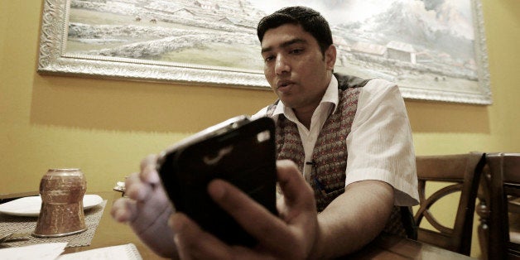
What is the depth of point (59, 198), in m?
0.530
